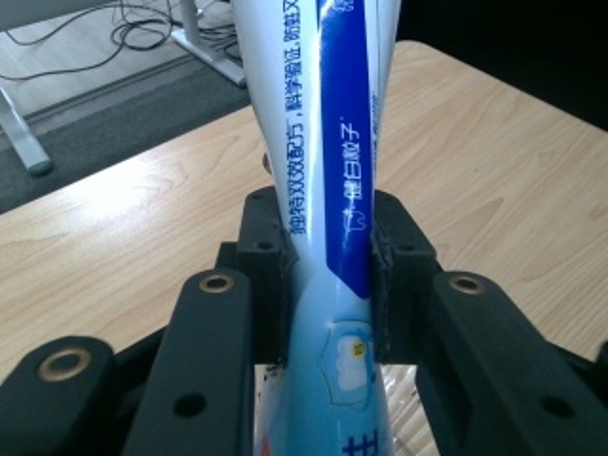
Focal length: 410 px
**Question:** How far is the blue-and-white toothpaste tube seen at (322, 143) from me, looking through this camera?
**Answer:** 8.7 centimeters

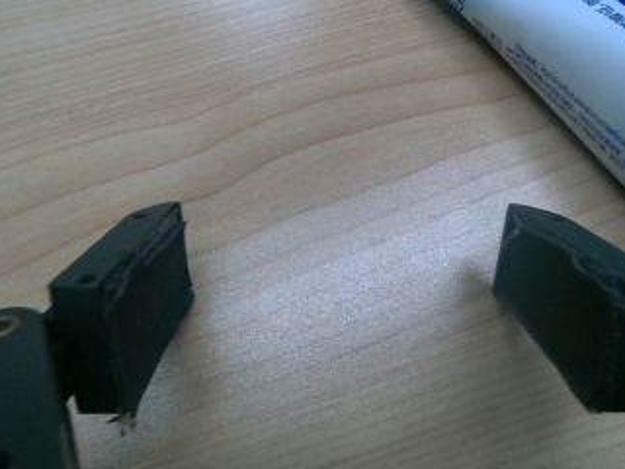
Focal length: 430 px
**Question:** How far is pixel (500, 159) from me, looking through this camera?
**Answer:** 12.4 centimeters

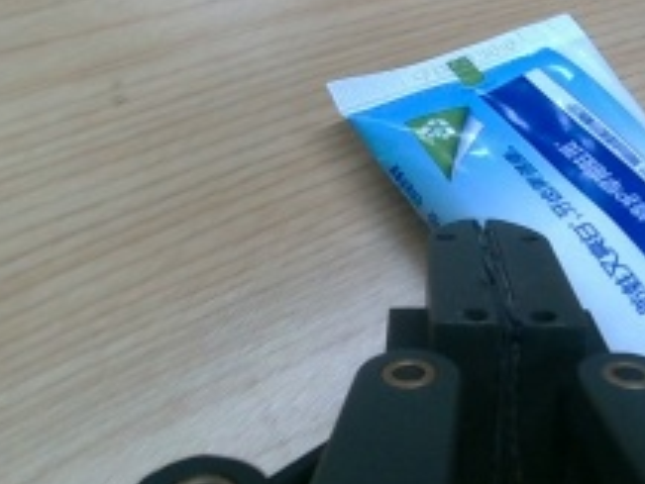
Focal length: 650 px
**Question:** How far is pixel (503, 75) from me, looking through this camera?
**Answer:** 12.7 centimeters

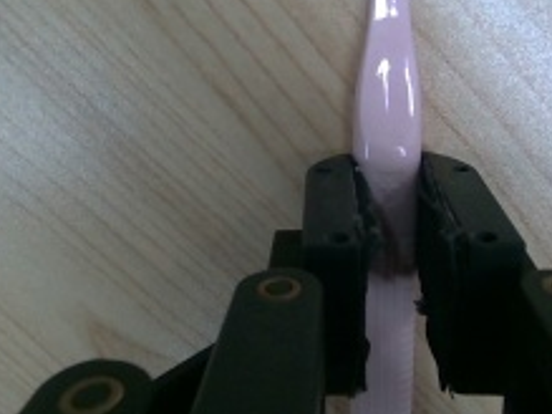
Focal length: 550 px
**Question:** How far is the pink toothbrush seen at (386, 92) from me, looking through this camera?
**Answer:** 8.9 centimeters

